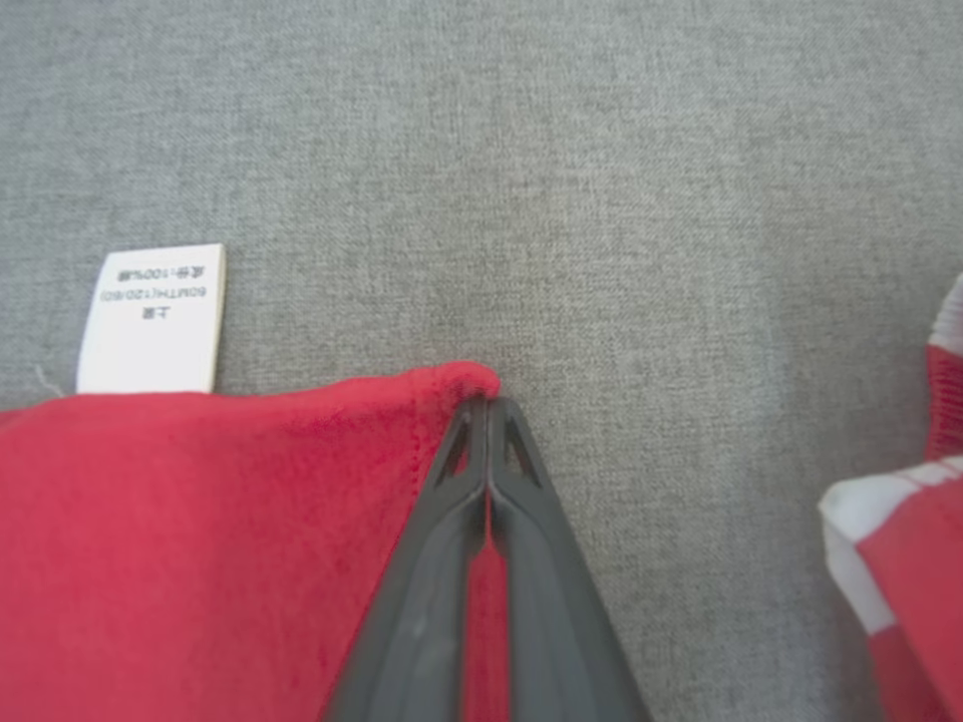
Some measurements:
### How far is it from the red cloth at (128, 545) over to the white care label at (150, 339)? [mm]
42 mm or so.

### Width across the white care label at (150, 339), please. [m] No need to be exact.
Around 0.03 m across.

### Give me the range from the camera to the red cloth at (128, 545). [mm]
That's 97 mm.

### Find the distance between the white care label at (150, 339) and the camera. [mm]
Estimated at 98 mm.

